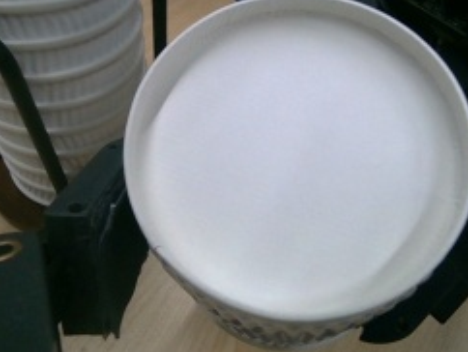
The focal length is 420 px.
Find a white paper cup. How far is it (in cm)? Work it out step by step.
Pixel: (300, 147)
Edges: (181, 36), (418, 283)
Size in the image = sqrt((418 - 181)^2 + (283 - 36)^2) = 342 px
Actual size: about 5.7 cm
Distance from the camera = focal length * actual size / size in the image = 420 * 5.7 / 342 = 7.0 cm
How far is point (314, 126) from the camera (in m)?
0.07
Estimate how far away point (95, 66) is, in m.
0.16
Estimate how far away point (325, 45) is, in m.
0.08
